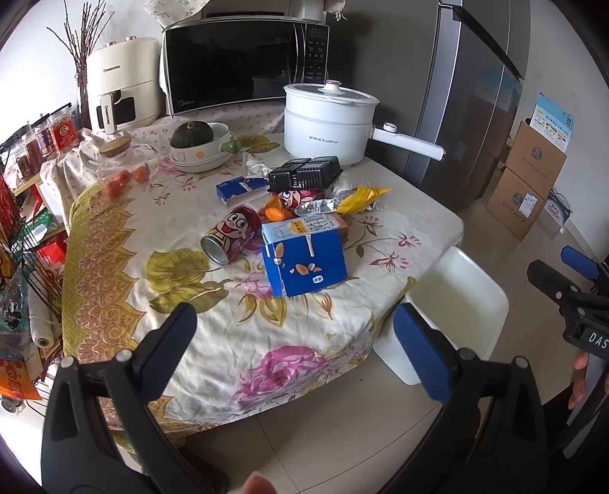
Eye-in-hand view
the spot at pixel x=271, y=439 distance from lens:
37.0 cm
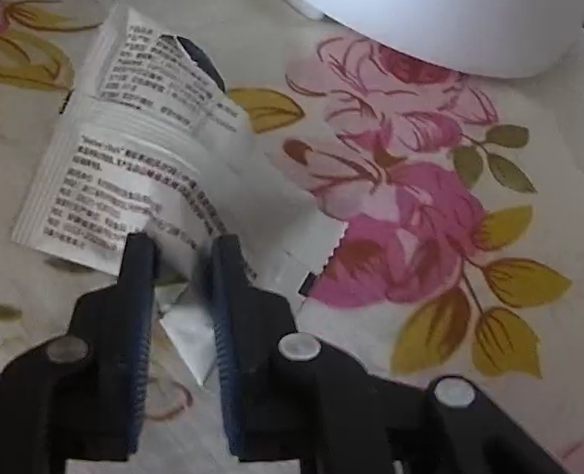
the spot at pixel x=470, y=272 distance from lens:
17.4 cm
